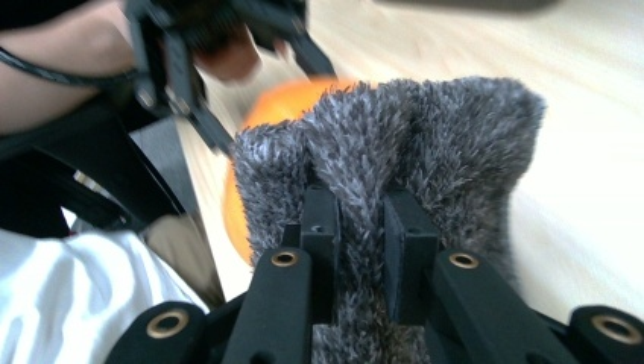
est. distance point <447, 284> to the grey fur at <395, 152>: 4 cm
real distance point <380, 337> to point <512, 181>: 6 cm
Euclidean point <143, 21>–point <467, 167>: 20 cm
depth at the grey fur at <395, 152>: 9 cm
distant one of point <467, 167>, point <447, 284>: Point <467, 167>
